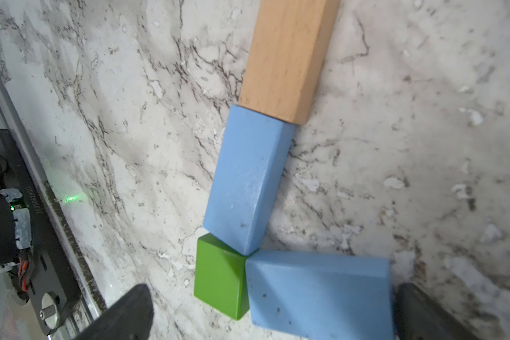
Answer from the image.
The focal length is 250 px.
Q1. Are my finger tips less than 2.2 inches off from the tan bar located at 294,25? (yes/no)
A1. no

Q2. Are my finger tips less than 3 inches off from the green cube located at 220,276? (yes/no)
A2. yes

